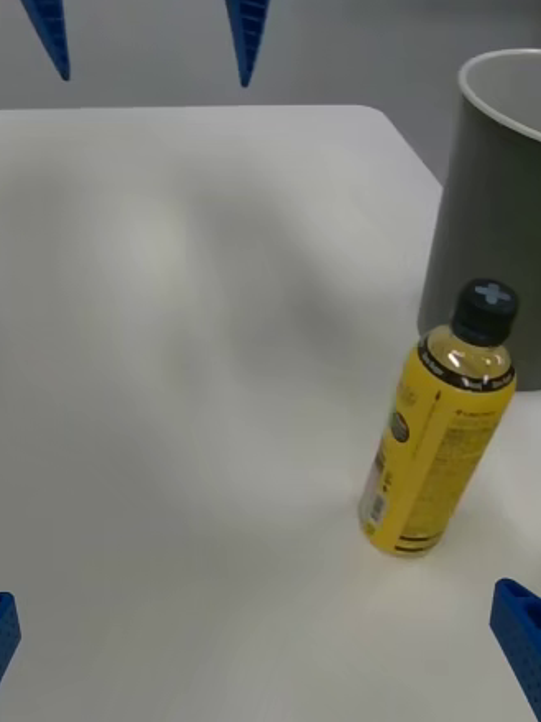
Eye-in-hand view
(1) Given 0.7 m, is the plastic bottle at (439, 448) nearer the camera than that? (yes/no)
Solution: Yes.
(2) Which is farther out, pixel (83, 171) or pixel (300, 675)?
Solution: pixel (83, 171)
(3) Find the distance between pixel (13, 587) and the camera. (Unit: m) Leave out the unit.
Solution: 0.401
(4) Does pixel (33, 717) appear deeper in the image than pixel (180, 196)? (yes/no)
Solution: No.
